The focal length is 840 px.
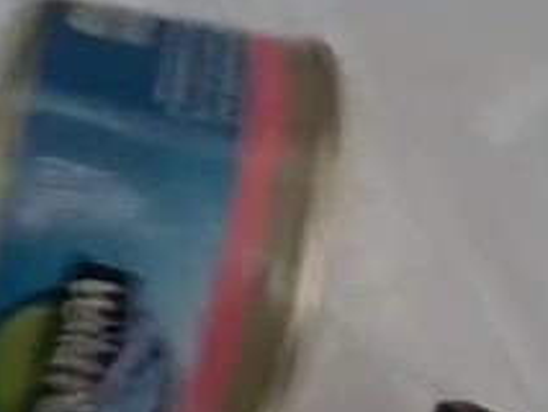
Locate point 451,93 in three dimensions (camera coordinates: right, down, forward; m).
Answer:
(0.038, -0.024, 0.196)

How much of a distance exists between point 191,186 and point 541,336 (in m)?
0.134

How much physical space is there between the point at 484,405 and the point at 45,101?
14.5 cm

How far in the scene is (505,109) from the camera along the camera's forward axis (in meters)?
0.199

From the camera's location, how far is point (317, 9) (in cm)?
18.6

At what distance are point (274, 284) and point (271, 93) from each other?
0.080 feet

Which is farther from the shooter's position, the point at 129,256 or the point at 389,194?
the point at 389,194

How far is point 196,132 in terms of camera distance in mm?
103

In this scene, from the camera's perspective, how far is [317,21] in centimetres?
18.6

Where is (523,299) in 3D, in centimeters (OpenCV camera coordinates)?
(5.7, 2.3, 20.7)

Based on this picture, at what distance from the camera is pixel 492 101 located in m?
0.198

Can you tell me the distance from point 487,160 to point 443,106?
1.6 cm

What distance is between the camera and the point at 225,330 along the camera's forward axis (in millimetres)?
102

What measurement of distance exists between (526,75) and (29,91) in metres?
0.130

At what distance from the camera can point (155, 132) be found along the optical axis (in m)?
0.102

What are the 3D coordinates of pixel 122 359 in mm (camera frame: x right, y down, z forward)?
(-19, 19, 100)

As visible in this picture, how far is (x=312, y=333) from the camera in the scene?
194mm

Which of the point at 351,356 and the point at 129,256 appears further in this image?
the point at 351,356

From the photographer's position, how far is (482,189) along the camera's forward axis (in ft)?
0.657

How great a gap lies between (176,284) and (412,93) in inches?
4.22
